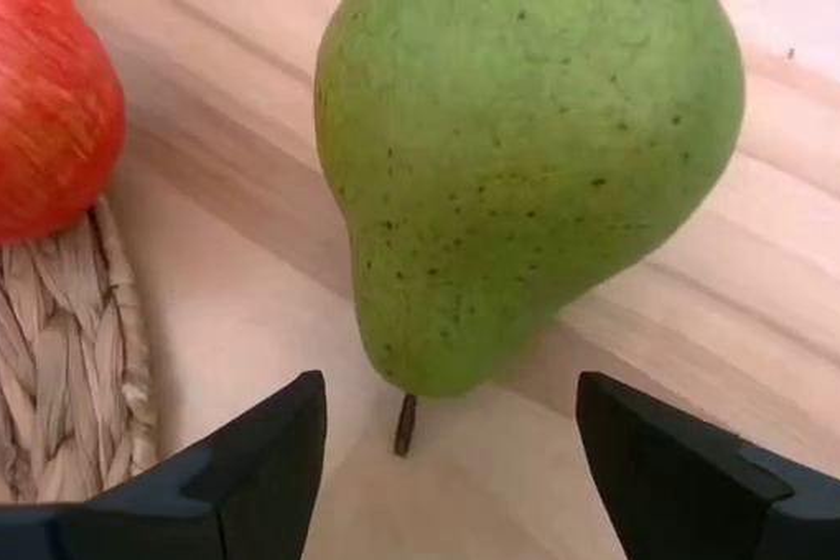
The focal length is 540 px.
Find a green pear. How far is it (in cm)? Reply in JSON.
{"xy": [529, 121], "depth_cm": 7.6}
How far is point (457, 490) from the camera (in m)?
0.137
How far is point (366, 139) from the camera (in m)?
0.089
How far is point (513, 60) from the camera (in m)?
0.075
